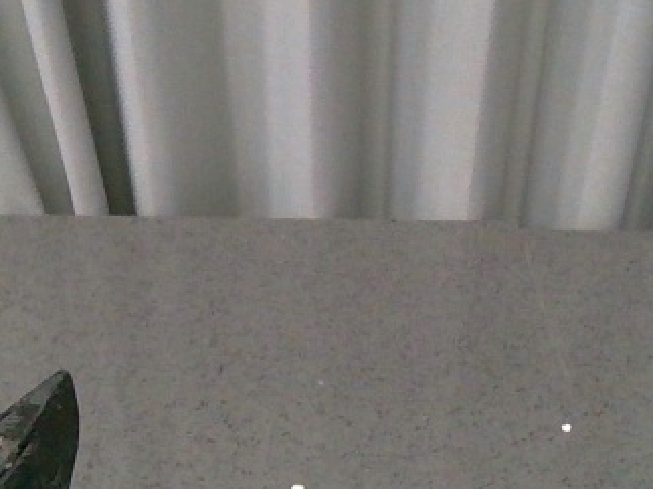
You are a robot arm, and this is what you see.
- What distance is pixel (x=87, y=427) from the camera at?
- Around 49.0cm
- Measure pixel (x=340, y=393) to pixel (x=87, y=427), straight line.
- Around 15.5cm
- How far does pixel (x=316, y=326) lie from the point of view of this shot?
- Around 56.6cm
- Is pixel (x=340, y=393) or is pixel (x=3, y=33) the farther one from the camera?
- Pixel (x=3, y=33)
- What's the depth of pixel (x=326, y=275) in this frame?
- Around 62.0cm
- Can you estimate how far pixel (x=326, y=275) is from pixel (x=3, y=33)?
- Around 32.3cm
- Distance of pixel (x=308, y=63) from camera < 40cm? Return a boolean.
- False
